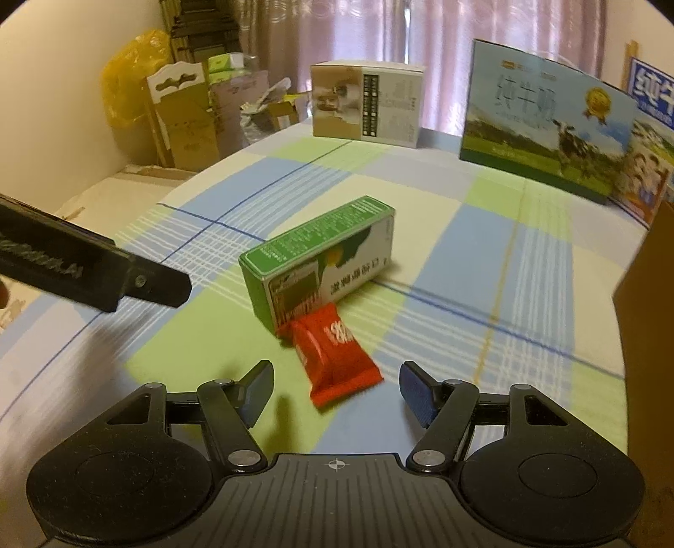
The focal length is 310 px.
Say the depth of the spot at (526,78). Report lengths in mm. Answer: 298mm.
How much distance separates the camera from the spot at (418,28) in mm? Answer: 947mm.
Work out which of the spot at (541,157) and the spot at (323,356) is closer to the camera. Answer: The spot at (323,356).
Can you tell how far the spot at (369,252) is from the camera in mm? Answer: 224mm.
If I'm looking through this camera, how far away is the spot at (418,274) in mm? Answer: 248mm.
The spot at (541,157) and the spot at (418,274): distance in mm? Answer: 323mm.
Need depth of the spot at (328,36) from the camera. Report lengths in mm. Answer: 1124mm.
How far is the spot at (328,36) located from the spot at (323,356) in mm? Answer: 1556mm.
